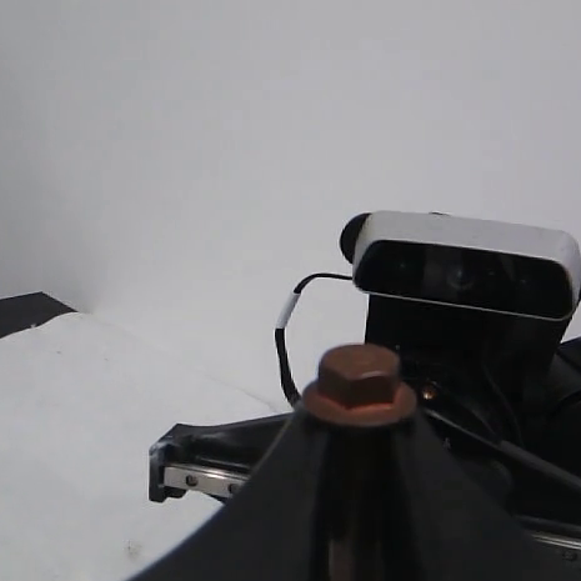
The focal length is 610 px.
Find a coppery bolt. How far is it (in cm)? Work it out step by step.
Position in the image: (357, 375)
Endpoints: (318, 378), (399, 373)
Apparent size = √((399 - 318)² + (378 - 373)²) = 81 px
True size ≈ 1.3 cm
Distance = focal length × true size / apparent size = 610 × 1.3 / 81 = 9.8 cm
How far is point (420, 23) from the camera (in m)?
0.640
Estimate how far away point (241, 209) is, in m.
0.757
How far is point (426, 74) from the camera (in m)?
0.650
